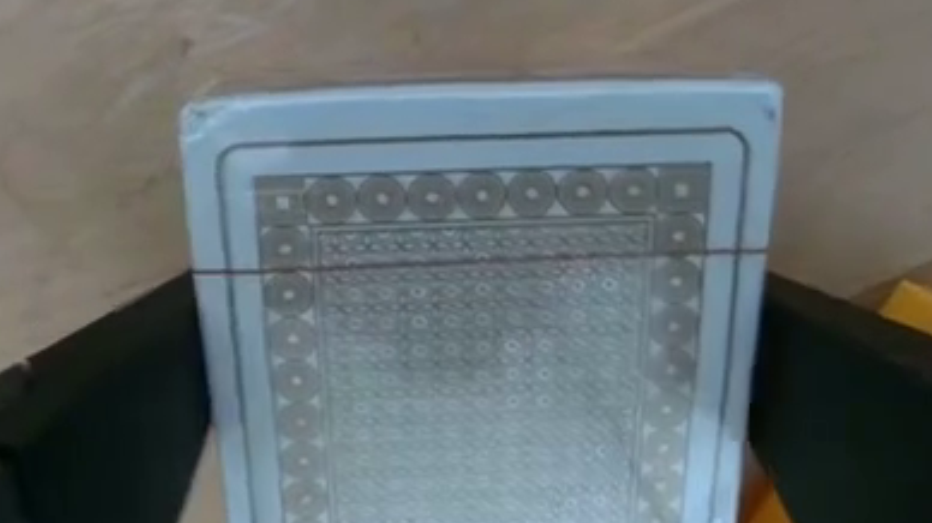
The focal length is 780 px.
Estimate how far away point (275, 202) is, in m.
0.086
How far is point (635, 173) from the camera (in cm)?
8.5
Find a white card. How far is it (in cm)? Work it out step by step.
Position in the image: (476, 243)
Opposite edges: (205, 327), (755, 327)
Size in pixels = 755 - 205 = 550 px
Real size ≈ 6.4 cm
Distance from the camera = focal length * real size / size in pixels = 780 * 6.4 / 550 = 9.1 cm
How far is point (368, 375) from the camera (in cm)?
9.2
